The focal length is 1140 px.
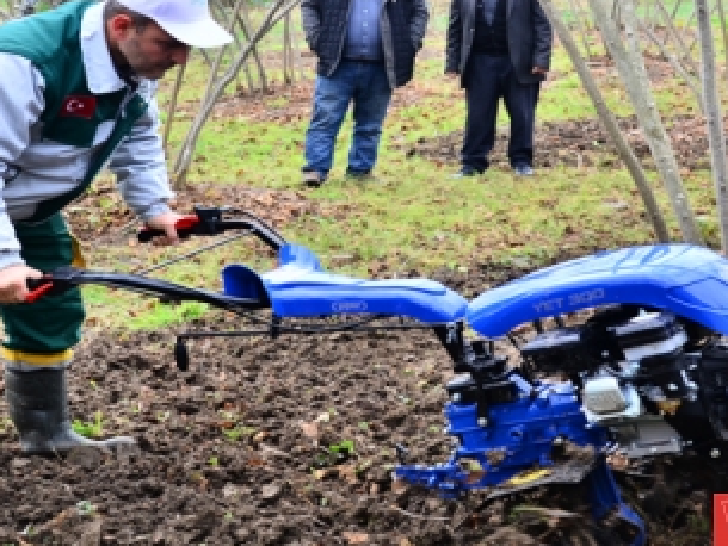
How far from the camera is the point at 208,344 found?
5309mm

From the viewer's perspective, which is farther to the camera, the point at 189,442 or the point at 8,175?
the point at 189,442

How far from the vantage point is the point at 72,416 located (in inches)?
175

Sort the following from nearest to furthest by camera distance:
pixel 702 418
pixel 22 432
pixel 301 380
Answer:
pixel 702 418 → pixel 22 432 → pixel 301 380

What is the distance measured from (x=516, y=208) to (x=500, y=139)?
3029 millimetres

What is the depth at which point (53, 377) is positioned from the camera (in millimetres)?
3880

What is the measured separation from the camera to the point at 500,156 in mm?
9912

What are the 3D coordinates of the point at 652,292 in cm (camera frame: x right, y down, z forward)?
(68, 4, 269)

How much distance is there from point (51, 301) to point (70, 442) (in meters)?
0.52

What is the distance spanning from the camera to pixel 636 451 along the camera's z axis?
2.82 meters

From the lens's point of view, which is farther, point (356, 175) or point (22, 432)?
point (356, 175)

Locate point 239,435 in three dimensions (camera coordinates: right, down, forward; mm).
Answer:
(-457, 596, 4218)

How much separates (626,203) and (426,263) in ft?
6.30

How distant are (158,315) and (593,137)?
587 cm

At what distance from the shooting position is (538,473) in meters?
2.88

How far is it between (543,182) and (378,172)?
4.63ft

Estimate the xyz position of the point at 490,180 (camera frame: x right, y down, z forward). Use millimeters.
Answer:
(989, -729, 8855)

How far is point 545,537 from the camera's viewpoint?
9.37 ft

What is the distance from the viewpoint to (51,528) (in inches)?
135

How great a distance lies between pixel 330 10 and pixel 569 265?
591 centimetres

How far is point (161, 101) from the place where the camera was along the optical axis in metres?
15.4

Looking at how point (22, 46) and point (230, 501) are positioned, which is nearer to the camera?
point (22, 46)

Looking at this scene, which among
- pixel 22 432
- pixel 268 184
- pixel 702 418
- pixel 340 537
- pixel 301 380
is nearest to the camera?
pixel 702 418
